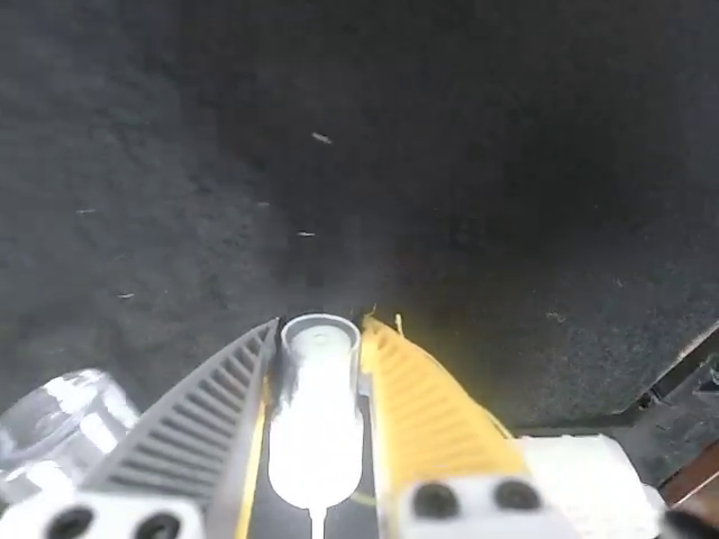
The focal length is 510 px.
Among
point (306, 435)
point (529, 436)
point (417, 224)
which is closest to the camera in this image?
point (306, 435)

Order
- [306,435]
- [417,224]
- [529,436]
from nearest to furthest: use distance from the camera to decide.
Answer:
[306,435] < [417,224] < [529,436]

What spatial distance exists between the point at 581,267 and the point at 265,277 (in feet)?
0.333

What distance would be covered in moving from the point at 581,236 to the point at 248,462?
0.392 feet

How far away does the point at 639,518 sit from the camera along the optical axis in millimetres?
209

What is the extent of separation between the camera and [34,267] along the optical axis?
165mm

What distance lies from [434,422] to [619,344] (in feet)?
0.367

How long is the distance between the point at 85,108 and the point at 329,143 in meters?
0.068

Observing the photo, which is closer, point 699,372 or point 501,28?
point 501,28

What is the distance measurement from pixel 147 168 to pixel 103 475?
9.4cm

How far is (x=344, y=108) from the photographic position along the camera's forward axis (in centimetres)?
14.2

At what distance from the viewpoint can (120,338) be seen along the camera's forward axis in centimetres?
17.6

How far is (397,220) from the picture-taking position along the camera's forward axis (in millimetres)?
157

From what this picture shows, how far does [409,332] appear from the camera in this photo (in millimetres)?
175

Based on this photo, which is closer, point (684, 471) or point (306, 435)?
point (306, 435)

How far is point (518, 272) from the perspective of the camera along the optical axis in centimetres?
16.4

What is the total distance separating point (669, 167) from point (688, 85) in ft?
0.075

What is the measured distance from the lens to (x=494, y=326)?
0.173 meters

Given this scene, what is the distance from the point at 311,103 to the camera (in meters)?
0.141

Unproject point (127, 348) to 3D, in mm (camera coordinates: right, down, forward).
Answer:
(-76, 30, 178)

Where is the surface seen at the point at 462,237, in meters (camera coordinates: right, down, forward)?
(0.036, -0.008, 0.159)

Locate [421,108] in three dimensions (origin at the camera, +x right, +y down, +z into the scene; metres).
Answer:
(0.021, -0.043, 0.142)
